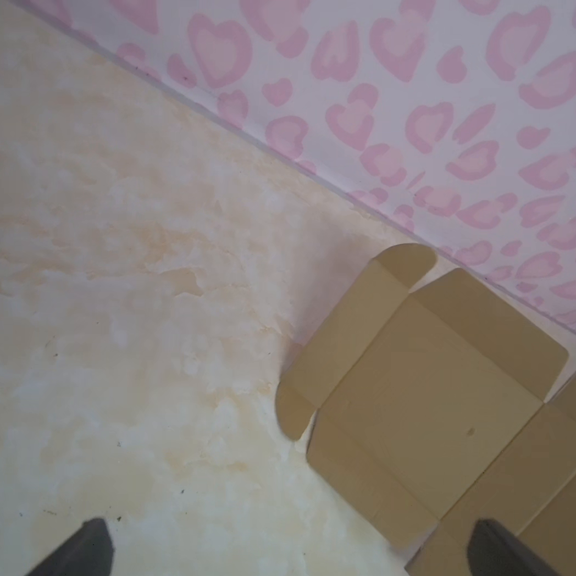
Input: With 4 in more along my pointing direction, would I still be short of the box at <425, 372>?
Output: Yes.
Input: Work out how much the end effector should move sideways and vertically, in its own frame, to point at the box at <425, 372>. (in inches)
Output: Shift 4.7 in to the right and 3.2 in down.
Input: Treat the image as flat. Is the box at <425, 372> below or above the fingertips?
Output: The box at <425, 372> appears above the fingertips in the image.
